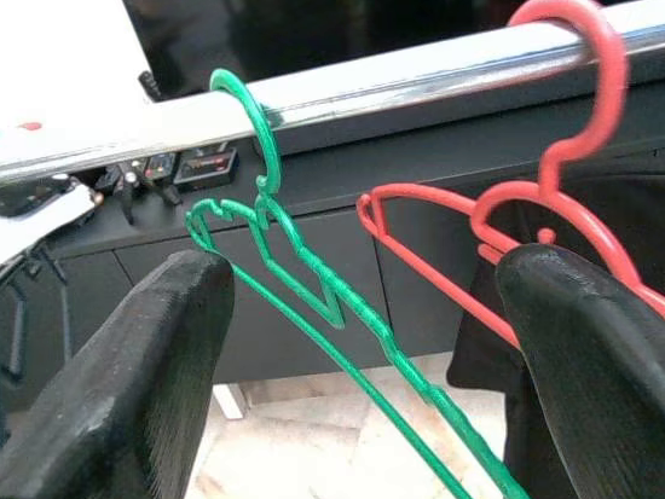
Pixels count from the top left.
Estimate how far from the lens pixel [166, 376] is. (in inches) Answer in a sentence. Along the camera's viewing axis, pixel [166, 376] is 2.6 in out.
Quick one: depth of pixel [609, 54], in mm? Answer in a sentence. The depth of pixel [609, 54] is 146 mm.
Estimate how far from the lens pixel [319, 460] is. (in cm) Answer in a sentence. Pixel [319, 460] sits 96.2 cm from the camera.
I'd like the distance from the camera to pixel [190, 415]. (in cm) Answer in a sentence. The estimated depth of pixel [190, 415] from the camera is 7.5 cm.
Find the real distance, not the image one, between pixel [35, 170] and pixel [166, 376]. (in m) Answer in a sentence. The actual distance between pixel [35, 170] and pixel [166, 376] is close to 0.200 m.
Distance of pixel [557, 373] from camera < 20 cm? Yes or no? Yes
